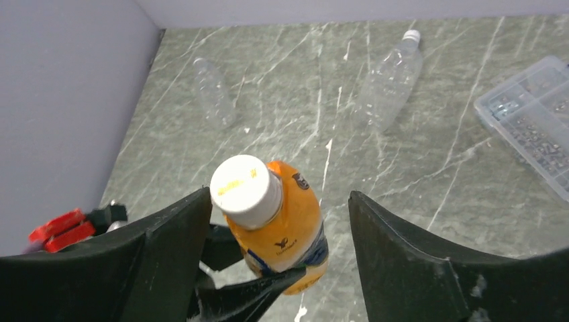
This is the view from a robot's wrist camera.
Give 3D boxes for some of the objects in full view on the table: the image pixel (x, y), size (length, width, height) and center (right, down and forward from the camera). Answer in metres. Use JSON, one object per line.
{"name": "clear plastic bottle", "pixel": [388, 84], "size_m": [0.196, 0.083, 0.037], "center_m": [0.195, -0.148, 0.529]}

